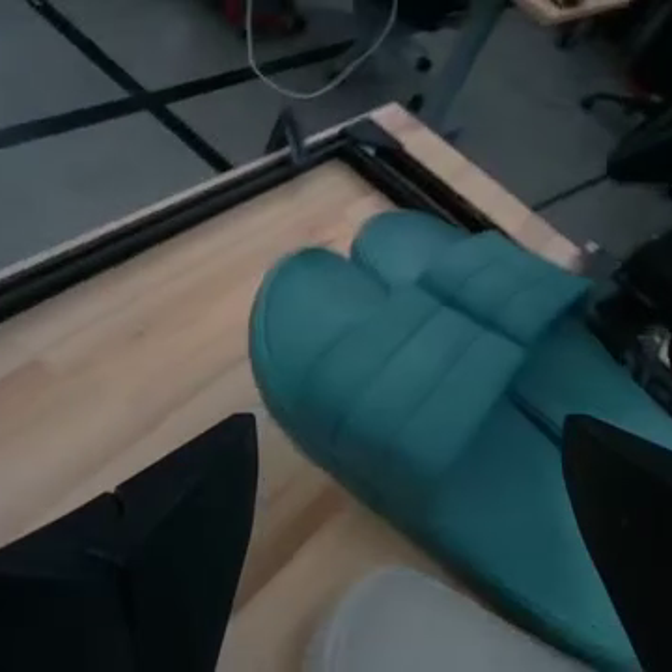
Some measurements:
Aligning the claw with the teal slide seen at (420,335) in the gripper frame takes 0.8 inches to the right and 1.6 inches down.
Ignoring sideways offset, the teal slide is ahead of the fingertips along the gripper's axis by 7.0 inches.
